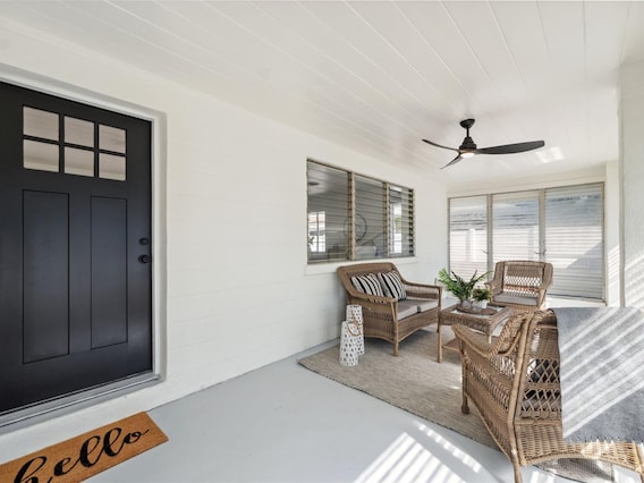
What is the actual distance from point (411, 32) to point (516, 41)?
27.5 inches

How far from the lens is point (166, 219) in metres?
2.49

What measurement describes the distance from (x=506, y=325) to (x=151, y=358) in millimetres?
2502

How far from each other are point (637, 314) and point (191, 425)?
8.35 ft

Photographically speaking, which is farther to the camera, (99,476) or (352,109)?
(352,109)

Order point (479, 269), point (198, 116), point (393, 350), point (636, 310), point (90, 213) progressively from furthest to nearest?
point (479, 269) → point (393, 350) → point (198, 116) → point (90, 213) → point (636, 310)

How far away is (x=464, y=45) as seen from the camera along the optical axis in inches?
80.4

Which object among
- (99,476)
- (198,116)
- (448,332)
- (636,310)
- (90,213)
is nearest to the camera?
(636,310)

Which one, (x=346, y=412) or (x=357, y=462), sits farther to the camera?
(x=346, y=412)

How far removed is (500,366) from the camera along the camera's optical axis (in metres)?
1.68

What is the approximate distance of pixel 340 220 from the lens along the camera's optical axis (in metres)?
4.28

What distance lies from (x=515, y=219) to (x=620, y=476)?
18.2 feet

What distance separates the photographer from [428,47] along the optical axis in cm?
205

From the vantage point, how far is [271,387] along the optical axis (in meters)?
2.70

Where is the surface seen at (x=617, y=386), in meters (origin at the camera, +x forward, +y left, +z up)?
(1.40, -1.32, -0.65)

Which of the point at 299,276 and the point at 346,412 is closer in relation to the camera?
the point at 346,412

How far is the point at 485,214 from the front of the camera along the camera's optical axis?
6.71 meters

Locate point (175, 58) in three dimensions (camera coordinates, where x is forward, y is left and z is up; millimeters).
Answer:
(2215, 1014, 1267)

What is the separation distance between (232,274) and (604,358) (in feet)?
8.45

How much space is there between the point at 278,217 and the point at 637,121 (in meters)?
2.93

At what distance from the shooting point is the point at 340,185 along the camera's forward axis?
4286 millimetres

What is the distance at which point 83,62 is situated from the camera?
2100 mm

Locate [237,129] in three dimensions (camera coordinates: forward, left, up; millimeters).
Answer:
(2975, 785, 1041)
